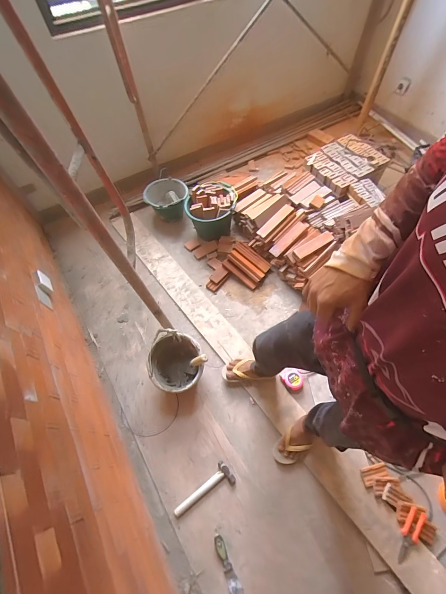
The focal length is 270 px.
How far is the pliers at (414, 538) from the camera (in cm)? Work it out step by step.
Edges: (422, 510), (400, 563)
True span across the view ≈ 20.7 cm
Span in pixels = √((422 - 400)² + (563 - 510)²) = 57 px
Distance from the camera = focal length × true span / span in pixels = 270 × 20.7 / 57 = 98.1 cm
